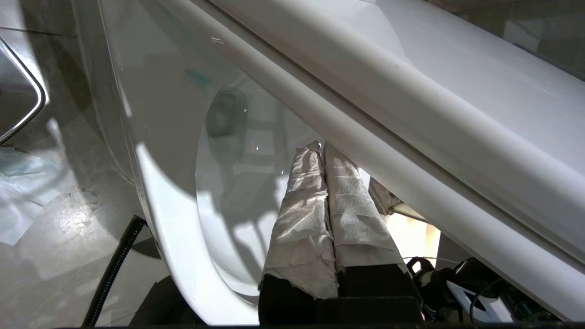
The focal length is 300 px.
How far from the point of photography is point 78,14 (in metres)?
0.528

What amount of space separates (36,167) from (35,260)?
0.179 meters

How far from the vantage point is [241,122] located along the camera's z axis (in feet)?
1.731

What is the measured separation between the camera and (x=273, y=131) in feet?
1.743

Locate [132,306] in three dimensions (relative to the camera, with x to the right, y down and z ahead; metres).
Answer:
(-0.372, 0.315, 0.684)

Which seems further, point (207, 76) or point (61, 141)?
point (61, 141)

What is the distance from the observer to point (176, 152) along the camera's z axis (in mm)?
286

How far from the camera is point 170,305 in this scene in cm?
73.4

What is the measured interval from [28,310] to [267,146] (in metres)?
0.552

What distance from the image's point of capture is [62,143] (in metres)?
0.551

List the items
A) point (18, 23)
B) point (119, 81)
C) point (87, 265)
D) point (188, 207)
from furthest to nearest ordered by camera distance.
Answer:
point (87, 265), point (18, 23), point (188, 207), point (119, 81)

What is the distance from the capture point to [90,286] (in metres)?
0.626

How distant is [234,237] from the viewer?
0.492 metres

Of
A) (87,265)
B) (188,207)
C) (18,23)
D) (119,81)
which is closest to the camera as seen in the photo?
(119,81)

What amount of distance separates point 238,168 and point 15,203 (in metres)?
0.401

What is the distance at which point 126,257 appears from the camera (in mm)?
645

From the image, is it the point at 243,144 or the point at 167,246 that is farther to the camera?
the point at 243,144

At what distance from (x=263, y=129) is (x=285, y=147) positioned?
0.053 metres

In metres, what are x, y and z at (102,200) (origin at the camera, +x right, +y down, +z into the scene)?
(-0.396, 0.062, 0.611)

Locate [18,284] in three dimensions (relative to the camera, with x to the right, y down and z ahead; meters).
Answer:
(-0.509, 0.211, 0.547)

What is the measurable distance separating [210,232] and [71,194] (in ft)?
1.080

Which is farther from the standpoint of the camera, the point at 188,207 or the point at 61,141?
the point at 61,141

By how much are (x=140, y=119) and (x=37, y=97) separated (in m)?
0.140
